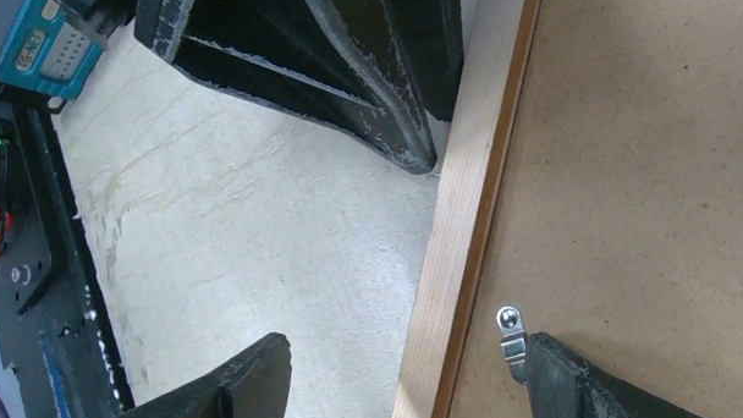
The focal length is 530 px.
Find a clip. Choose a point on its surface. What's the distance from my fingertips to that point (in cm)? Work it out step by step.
Where the fingertips would meet: at (407, 343), depth ≈ 15.0 cm
Clip: at (512, 341), depth ≈ 15.9 cm
Ahead = object depth − fingertip depth = 15.9 − 15.0 = 0.9 cm
Right of the fingertips ≈ 3.1 cm
Down from the fingertips ≈ 0.1 cm
Straight-line distance = √(ahead² + right² + down²) = √(0.9² + 3.1² + 0.1²) = 3.2 cm
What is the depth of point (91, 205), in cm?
32.0
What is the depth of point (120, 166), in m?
0.30
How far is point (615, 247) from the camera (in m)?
0.15
